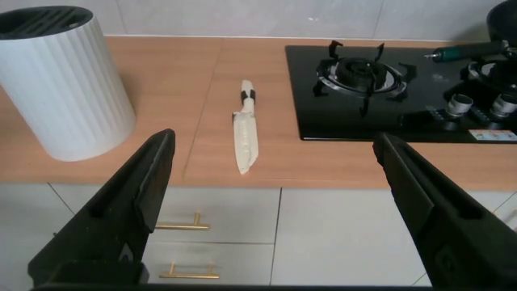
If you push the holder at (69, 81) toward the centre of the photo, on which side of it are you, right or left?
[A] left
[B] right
A
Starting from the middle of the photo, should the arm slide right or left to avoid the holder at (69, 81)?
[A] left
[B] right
B
